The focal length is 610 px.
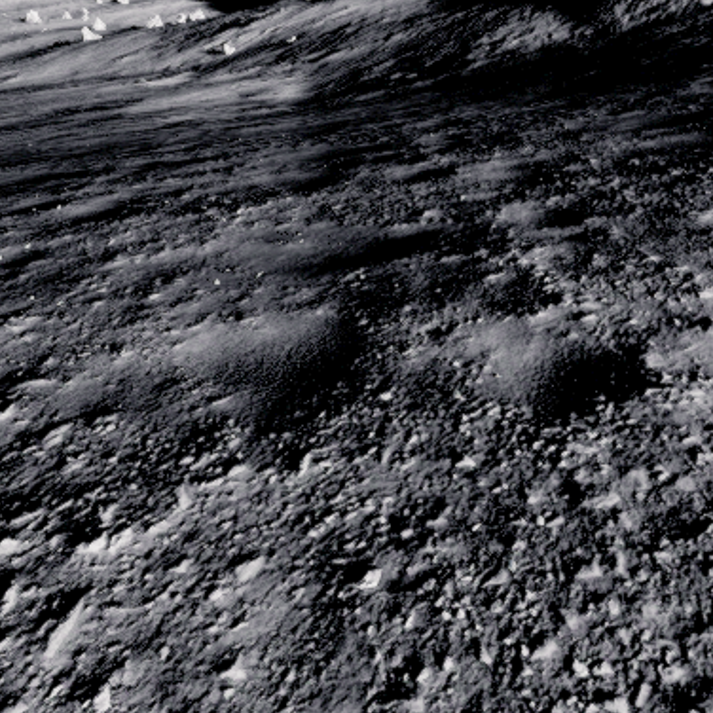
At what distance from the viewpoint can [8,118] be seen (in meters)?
19.0

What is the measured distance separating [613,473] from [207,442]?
1.46m

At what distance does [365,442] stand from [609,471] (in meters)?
0.83

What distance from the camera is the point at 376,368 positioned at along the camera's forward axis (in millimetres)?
2803

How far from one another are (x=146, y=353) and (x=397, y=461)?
1.50 metres

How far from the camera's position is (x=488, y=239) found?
14.1ft

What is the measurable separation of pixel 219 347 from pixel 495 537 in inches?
67.2

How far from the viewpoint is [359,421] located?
2.45 metres

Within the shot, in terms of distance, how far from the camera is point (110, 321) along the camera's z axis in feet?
11.0

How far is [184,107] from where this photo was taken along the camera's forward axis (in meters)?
19.7

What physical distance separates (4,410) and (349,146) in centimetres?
665

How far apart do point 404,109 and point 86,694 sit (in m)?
13.0

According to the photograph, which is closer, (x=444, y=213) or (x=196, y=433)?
(x=196, y=433)

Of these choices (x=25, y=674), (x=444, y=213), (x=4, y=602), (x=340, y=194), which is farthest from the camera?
(x=340, y=194)

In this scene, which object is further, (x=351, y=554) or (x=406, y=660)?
(x=351, y=554)

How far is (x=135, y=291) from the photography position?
378 cm

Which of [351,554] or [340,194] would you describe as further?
[340,194]

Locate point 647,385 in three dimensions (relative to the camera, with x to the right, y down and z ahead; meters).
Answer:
(1.15, 0.12, 2.60)

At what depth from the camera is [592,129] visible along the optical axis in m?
7.95

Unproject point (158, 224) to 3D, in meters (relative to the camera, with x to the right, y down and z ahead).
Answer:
(-1.77, -1.18, 5.23)

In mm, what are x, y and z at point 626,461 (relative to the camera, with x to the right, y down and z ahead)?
(908, 358, 2197)

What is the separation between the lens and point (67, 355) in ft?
9.90

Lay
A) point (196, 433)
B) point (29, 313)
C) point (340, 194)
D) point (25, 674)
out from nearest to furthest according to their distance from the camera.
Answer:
point (25, 674)
point (196, 433)
point (29, 313)
point (340, 194)
